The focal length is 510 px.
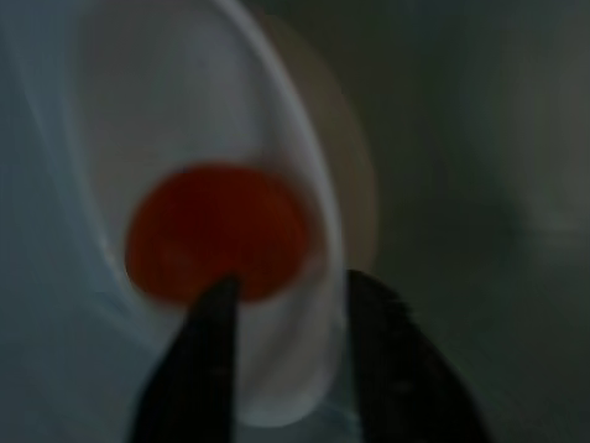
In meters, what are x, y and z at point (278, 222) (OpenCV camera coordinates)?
(-0.004, 0.000, 0.122)

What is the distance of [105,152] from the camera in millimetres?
201

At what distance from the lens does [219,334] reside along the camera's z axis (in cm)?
8.5

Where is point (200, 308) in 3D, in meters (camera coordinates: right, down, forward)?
(-0.017, 0.016, 0.091)

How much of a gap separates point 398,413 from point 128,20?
0.133 m

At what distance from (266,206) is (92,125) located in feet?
0.356

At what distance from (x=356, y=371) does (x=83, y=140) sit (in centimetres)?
15.9

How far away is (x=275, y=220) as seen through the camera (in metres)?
0.122

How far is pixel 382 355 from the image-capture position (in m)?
0.080

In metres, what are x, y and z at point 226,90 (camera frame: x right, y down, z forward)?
(-0.021, -0.040, 0.156)

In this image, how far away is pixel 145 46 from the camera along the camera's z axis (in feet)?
0.517

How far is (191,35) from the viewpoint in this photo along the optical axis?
148 mm

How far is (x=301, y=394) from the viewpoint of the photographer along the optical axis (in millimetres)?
139

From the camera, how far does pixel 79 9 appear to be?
0.146m

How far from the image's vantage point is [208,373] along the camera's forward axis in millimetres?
78

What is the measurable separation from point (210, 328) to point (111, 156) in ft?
0.450

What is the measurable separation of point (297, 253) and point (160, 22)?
81 millimetres
